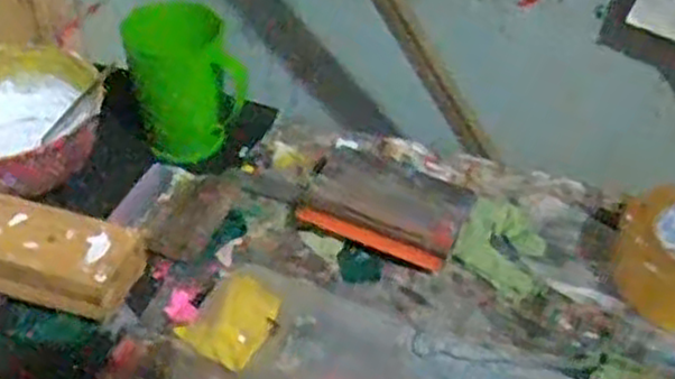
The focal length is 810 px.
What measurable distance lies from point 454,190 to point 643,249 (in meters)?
0.17

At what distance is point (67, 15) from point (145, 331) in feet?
1.61

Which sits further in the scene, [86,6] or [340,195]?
[86,6]

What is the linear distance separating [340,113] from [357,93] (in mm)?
45

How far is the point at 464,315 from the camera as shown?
64.5cm

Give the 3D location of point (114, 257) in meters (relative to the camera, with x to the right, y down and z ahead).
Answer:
(-0.166, 0.051, 0.603)

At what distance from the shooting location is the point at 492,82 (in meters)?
1.17

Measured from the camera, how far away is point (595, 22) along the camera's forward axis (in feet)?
3.35

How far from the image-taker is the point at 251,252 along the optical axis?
70.2 cm

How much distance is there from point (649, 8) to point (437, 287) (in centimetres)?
48.7

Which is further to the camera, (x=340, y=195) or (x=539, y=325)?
(x=340, y=195)

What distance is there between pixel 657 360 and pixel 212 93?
1.517ft

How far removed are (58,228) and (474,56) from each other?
68.9 cm

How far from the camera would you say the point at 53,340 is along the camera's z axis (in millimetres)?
613

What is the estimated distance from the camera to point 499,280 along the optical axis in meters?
0.68

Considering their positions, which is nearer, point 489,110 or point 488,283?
point 488,283

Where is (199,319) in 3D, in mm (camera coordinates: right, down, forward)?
(-109, 102, 634)

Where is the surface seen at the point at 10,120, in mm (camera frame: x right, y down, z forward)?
(-321, -68, 800)

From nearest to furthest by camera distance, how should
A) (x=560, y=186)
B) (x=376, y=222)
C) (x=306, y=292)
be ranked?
1. (x=306, y=292)
2. (x=376, y=222)
3. (x=560, y=186)

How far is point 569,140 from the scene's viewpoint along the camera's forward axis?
121.9cm

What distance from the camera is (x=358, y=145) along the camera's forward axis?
32.56 inches

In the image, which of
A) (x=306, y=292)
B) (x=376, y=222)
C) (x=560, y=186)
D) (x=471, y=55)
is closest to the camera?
(x=306, y=292)

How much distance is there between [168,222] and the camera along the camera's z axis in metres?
0.70
